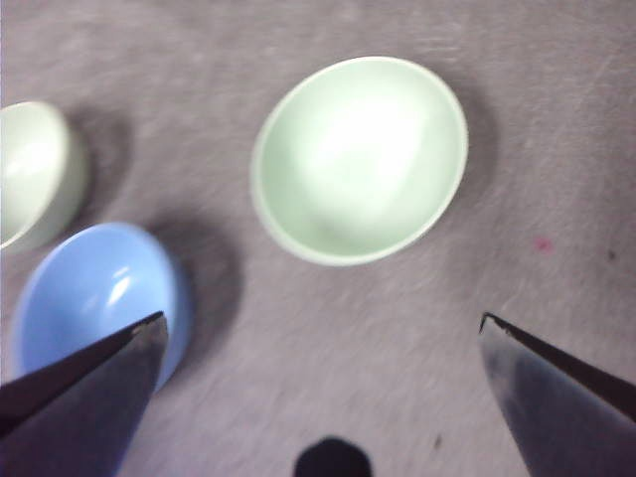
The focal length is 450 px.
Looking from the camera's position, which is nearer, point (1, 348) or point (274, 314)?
point (274, 314)

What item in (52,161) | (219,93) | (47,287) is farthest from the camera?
(52,161)

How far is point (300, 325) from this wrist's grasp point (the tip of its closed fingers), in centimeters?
19.0

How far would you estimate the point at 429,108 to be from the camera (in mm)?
284

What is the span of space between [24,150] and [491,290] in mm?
430

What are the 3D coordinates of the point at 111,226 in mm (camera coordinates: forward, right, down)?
(333, -159, -8)

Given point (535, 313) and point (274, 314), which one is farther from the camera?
point (274, 314)

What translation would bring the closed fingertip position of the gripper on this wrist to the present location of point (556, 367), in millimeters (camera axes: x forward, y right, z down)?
(-35, 51, 3)

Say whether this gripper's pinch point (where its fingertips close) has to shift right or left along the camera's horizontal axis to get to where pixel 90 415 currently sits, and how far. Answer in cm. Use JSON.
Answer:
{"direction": "left", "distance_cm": 4.8}

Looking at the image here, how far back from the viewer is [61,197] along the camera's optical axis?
1.206ft

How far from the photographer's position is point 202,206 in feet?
1.228

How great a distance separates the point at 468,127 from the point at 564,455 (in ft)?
0.852

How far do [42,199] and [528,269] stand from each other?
0.425 meters

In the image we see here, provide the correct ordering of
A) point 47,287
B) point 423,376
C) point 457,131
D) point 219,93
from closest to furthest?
point 457,131 < point 423,376 < point 47,287 < point 219,93

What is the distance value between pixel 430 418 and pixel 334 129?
0.207 meters

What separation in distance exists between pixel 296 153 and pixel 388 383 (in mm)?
170

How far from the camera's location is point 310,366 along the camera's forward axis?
1.014ft

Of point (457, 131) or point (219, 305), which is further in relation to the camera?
point (219, 305)

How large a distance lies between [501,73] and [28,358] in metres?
0.404

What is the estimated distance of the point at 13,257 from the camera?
43.1 cm

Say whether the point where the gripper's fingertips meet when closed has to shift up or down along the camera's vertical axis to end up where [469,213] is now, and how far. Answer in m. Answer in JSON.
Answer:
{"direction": "up", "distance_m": 0.042}

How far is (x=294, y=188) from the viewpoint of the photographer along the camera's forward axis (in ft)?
1.051

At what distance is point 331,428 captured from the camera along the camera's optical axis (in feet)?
0.963

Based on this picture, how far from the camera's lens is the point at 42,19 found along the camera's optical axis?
0.517 m

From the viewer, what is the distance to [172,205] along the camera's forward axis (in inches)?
15.15

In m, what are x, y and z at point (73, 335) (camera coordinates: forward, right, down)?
(0.361, -0.203, 0.079)

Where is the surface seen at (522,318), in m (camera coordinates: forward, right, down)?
(0.274, 0.120, 0.050)
